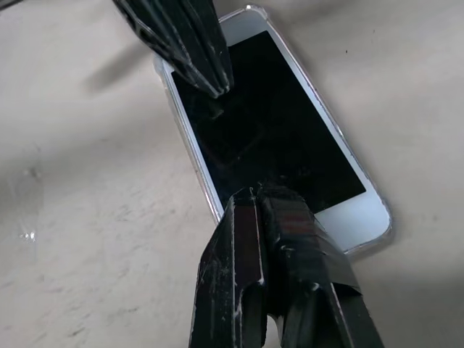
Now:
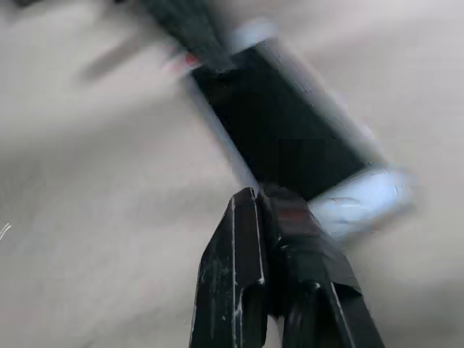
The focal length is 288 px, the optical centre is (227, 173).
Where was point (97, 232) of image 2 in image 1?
[94, 224]
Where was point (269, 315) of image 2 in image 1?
on the gripper
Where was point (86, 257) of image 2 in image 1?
[85, 248]
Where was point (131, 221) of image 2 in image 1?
[125, 216]
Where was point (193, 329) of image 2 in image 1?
on the gripper
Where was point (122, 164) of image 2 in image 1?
[119, 154]
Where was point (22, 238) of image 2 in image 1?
[31, 223]
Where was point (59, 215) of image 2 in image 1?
[61, 204]
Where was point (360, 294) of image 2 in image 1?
on the gripper
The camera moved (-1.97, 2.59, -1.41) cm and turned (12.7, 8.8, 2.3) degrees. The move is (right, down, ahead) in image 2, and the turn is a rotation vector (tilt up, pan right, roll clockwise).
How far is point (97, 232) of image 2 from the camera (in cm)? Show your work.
In image 1: (94, 224)
Lens distortion: small
Without the rotation = (94, 224) rotated by (-12.7, -8.8, -2.3) degrees = (27, 310)
Parallax in y = 310 - 232 = 78 px
Pixels from centre = 310 - 173 = 137 px
Depth = (focal length · move down - pixels from centre · move ahead) / parallax = (288 · 2.59 - 137 · (-1.41)) / 78 = (745.92 - (-193.17)) / 78 = 939.09 / 78 = 12.0 cm
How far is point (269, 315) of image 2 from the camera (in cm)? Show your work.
In image 1: it moves with the camera, so can't triangulate
Estimated depth ≈ 6.1 cm
